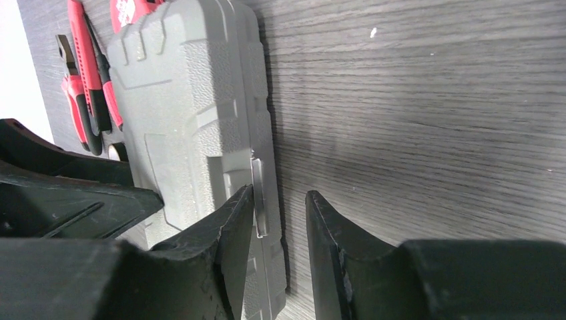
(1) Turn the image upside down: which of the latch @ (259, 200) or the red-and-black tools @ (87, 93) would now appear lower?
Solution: the red-and-black tools
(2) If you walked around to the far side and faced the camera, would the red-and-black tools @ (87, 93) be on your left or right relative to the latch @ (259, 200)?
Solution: right
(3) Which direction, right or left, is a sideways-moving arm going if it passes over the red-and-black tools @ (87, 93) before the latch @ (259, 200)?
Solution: right
